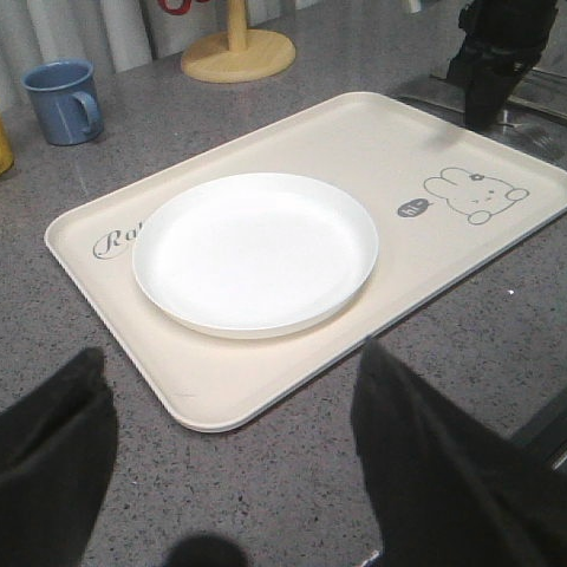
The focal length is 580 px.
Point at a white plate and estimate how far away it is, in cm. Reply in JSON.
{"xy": [251, 254], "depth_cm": 44.9}
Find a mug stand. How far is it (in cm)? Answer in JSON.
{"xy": [242, 53], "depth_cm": 76.0}
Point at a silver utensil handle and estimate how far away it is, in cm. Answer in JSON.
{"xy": [565, 118], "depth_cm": 55.4}
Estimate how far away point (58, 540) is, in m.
0.086
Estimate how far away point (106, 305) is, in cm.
42.7
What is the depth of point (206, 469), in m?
0.320
